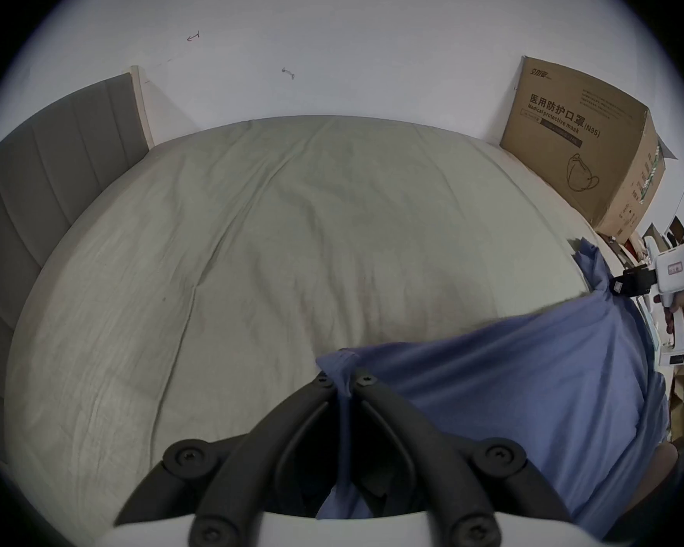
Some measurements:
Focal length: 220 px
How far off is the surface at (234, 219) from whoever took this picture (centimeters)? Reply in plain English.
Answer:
The estimated depth of the surface at (234, 219) from the camera is 22.9 centimeters.
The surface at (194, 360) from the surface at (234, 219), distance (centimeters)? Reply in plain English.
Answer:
The real-world distance between the surface at (194, 360) and the surface at (234, 219) is approximately 16.0 centimeters.
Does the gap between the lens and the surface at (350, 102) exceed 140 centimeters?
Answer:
No.
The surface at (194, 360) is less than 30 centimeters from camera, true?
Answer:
Yes.
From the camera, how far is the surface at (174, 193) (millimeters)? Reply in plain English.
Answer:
Looking through the camera, the surface at (174, 193) is about 279 millimeters away.
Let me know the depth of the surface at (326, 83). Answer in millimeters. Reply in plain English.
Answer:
The surface at (326, 83) lies at roughly 573 millimeters from the camera.
